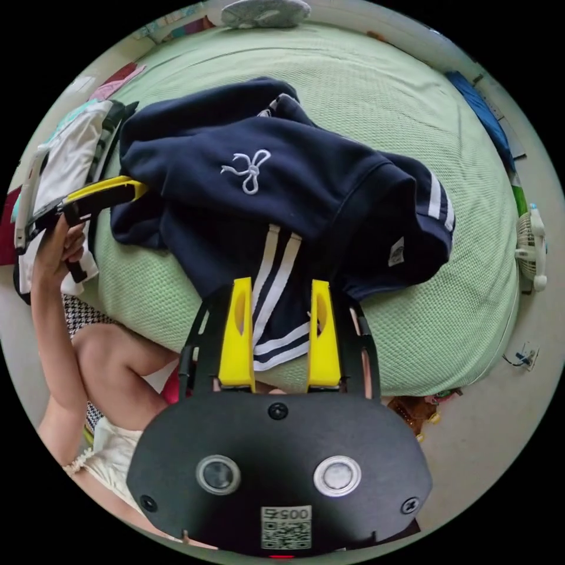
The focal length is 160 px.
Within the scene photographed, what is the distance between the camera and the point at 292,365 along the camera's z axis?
0.183 m
